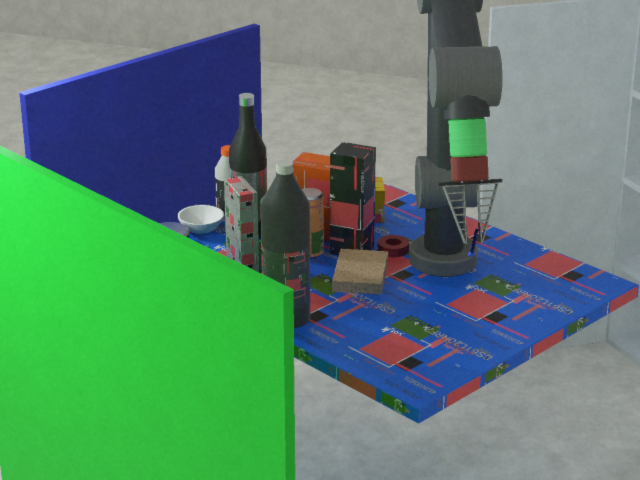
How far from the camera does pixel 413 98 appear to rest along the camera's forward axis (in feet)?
18.796

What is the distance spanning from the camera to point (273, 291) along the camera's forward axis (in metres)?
2.109

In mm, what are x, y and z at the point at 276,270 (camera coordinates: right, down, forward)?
(-78, 55, 2637)

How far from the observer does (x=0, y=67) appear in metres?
6.053

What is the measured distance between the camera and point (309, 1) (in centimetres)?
594.0

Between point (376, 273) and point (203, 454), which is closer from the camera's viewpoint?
point (203, 454)

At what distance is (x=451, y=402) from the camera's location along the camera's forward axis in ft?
8.234

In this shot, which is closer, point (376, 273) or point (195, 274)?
point (195, 274)

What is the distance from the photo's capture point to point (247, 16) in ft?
19.868

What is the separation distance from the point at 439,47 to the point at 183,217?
790mm

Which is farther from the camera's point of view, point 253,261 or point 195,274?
point 253,261

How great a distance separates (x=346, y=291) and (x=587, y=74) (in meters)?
1.172

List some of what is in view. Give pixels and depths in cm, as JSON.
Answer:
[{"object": "bowl", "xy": [201, 218], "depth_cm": 308.6}]

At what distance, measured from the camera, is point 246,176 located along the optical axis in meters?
2.952

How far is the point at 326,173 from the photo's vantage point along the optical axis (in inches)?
115.97

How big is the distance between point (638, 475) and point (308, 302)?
1.194m

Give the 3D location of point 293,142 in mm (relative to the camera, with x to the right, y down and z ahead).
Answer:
(-96, -353, 5330)

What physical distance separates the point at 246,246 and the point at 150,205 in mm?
592
